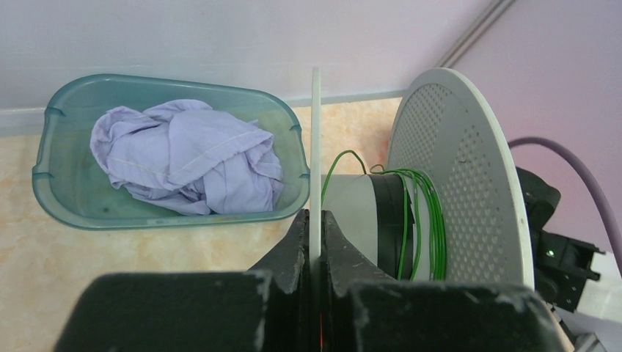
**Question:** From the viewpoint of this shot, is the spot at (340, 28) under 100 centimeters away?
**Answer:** Yes.

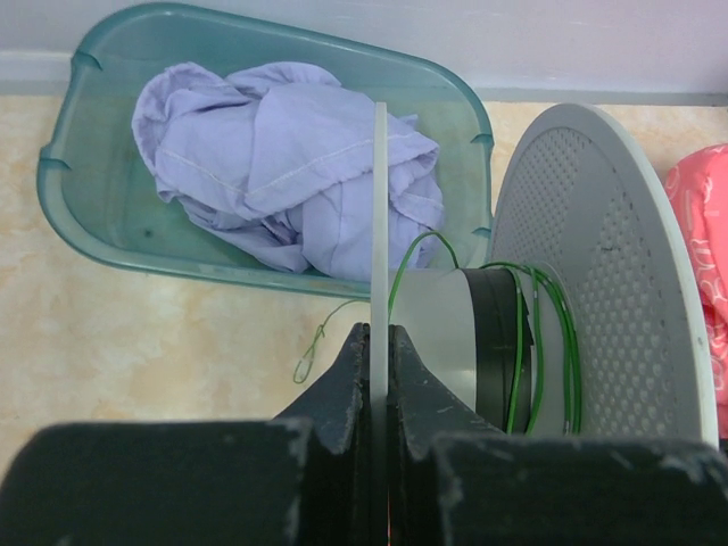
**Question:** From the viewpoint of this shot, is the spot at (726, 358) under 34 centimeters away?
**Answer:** No.

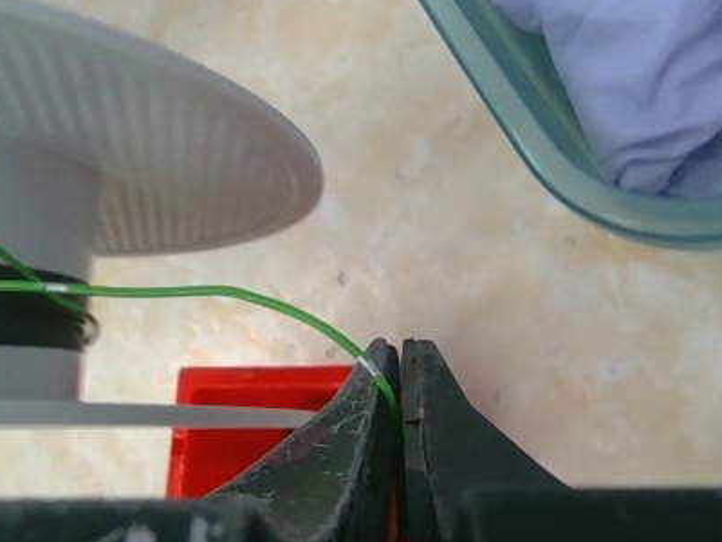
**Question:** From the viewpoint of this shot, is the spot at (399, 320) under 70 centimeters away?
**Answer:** Yes.

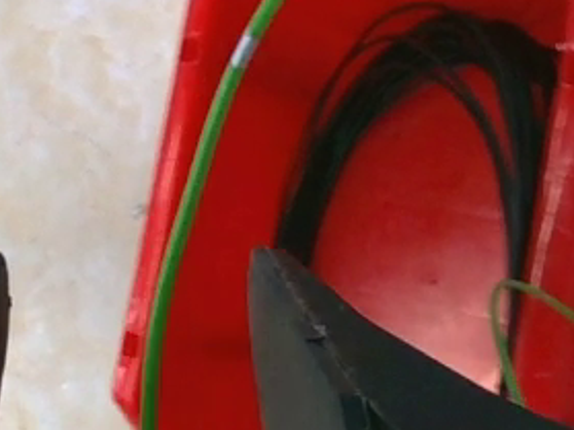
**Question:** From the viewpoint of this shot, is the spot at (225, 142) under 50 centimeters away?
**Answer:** Yes.

